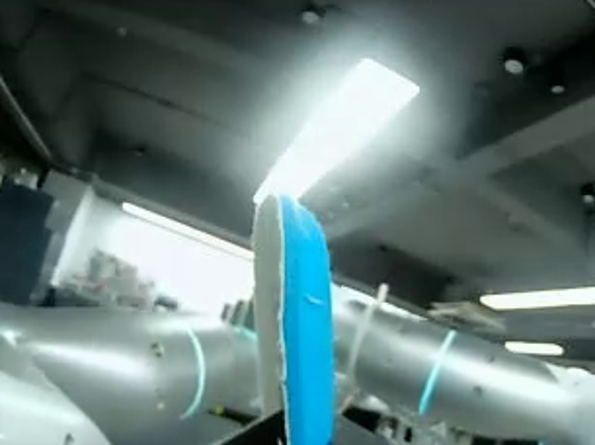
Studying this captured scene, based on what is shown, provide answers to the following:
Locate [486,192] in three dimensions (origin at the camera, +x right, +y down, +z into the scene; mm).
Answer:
(1332, -239, 2707)

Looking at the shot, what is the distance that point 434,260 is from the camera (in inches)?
163.87

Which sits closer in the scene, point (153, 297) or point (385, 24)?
point (385, 24)

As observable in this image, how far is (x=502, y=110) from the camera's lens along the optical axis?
6.945ft

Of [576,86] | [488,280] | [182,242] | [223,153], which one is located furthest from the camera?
[182,242]

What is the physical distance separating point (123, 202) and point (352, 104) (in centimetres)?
347.2

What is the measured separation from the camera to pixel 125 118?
362.9 cm

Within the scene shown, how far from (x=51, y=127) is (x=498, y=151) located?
12.995 ft

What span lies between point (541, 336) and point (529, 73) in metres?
3.921

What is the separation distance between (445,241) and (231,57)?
2515 millimetres

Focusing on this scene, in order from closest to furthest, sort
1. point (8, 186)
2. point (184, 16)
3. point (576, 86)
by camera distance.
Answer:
1. point (8, 186)
2. point (576, 86)
3. point (184, 16)

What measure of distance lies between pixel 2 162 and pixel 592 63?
5.073 m

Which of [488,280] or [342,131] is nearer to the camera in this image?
[342,131]

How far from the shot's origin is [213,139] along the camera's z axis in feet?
11.632

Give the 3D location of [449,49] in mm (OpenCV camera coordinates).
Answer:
(801, -947, 1978)

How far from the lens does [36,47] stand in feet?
9.171

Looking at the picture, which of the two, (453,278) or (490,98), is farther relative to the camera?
(453,278)

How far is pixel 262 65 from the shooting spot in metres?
2.562

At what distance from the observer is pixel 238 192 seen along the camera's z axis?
4352 millimetres

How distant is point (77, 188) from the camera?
433.2 centimetres

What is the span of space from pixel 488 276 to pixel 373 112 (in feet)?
10.055

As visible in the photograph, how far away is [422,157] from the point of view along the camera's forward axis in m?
2.831

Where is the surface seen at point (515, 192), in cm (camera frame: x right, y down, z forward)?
(155.5, -25.0, 266.2)
